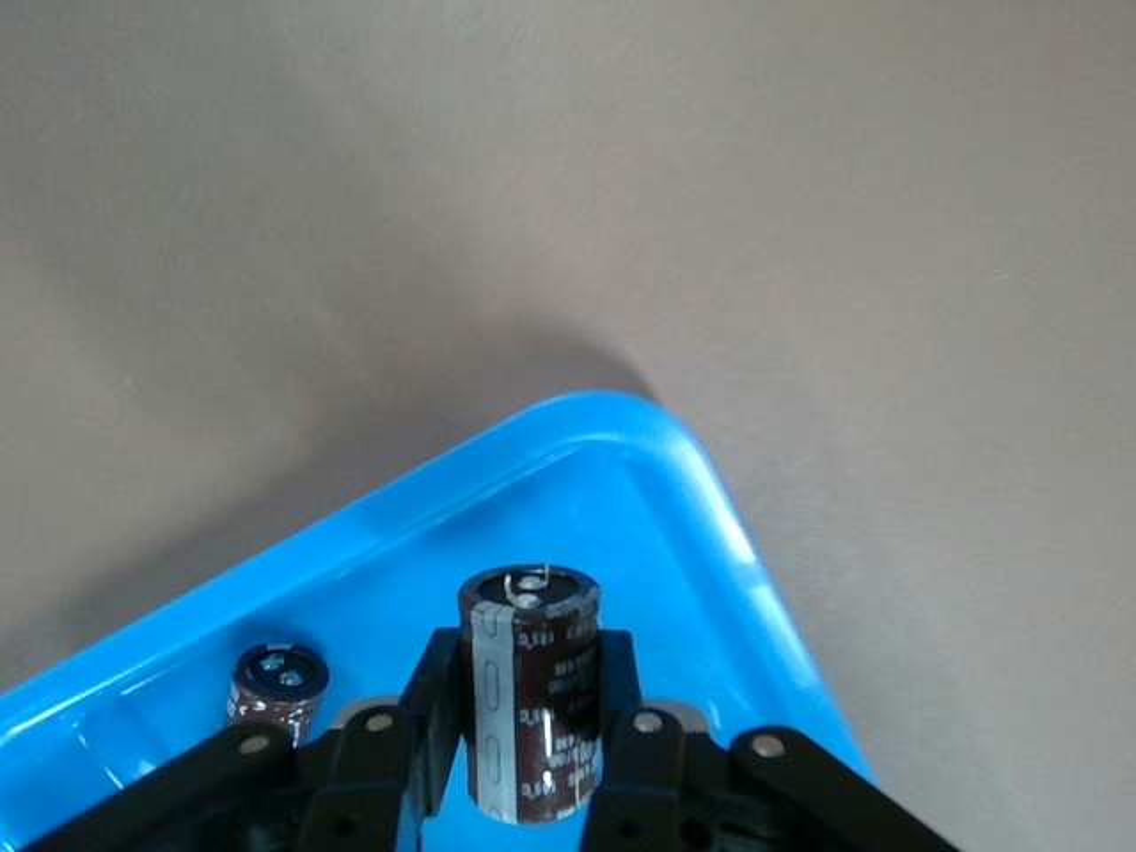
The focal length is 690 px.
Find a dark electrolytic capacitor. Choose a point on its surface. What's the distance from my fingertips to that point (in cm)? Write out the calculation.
Where the fingertips would meet: pixel (530, 693), depth ≈ 16.4 cm
Dark electrolytic capacitor: pixel (277, 678), depth ≈ 21.9 cm
Forward = object depth - fingertip depth = 21.9 - 16.4 = 5.5 cm
Right of the fingertips ≈ -8.4 cm
Down from the fingertips ≈ 1.6 cm
Straight-line distance = √(forward² + right² + down²) = √(5.5² + (-8.4)² + 1.6²) = 10.2 cm
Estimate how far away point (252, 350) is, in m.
0.21
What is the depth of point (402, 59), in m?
0.19
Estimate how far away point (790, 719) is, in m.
0.22
